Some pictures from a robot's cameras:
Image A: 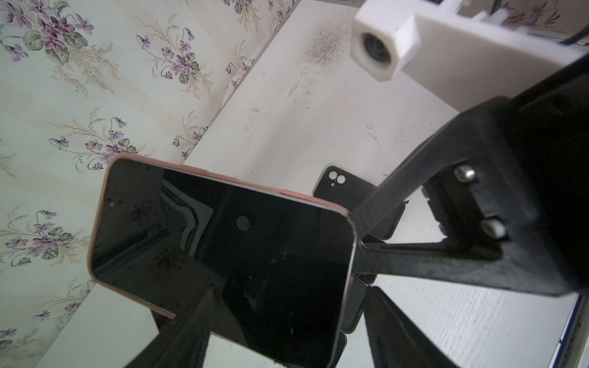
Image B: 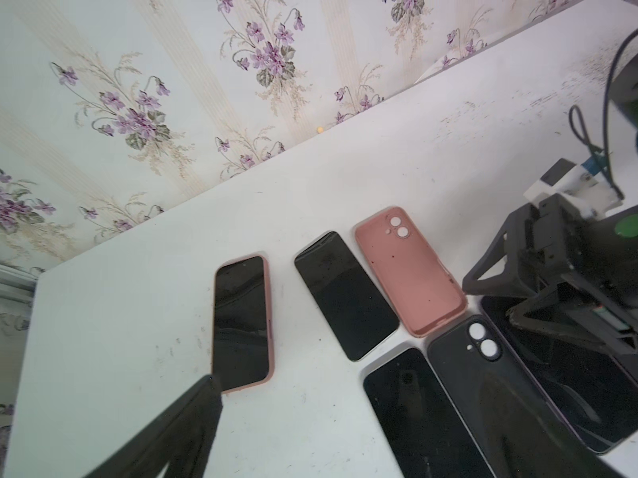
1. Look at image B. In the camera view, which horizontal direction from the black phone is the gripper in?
left
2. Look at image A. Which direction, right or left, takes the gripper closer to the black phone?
left
